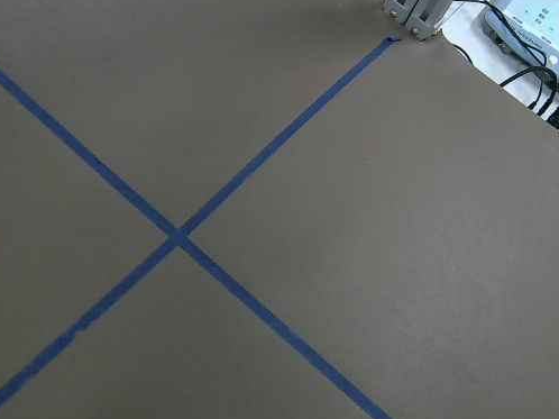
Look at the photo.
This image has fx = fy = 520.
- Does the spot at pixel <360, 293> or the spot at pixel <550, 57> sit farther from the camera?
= spot at pixel <550, 57>
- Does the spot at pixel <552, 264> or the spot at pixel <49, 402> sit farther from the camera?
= spot at pixel <552, 264>
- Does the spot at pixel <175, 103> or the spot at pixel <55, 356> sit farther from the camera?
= spot at pixel <175, 103>
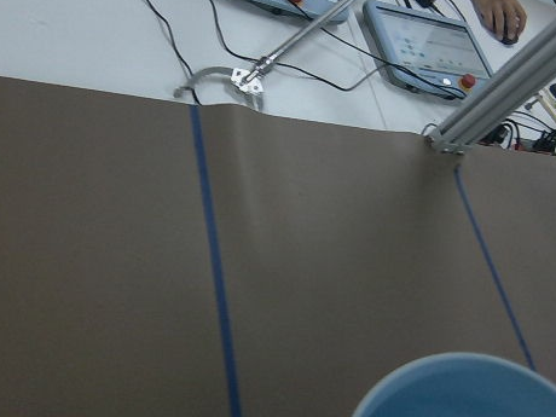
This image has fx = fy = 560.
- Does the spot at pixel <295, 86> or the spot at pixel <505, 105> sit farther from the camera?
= spot at pixel <295, 86>
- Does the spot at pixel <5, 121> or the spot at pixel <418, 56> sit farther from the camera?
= spot at pixel <418, 56>
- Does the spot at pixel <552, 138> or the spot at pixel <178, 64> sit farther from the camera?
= spot at pixel <552, 138>
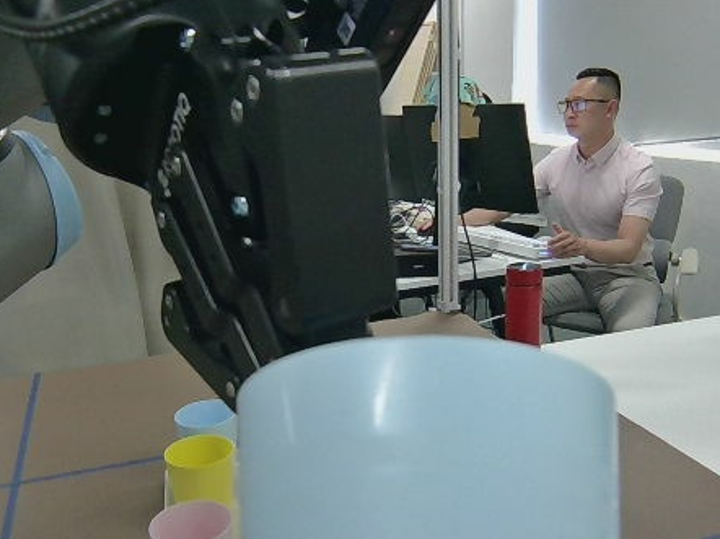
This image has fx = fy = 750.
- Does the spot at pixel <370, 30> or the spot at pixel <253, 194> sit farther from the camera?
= spot at pixel <370, 30>
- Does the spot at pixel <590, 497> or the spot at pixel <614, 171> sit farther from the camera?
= spot at pixel <614, 171>
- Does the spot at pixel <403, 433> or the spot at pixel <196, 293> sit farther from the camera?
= spot at pixel <196, 293>
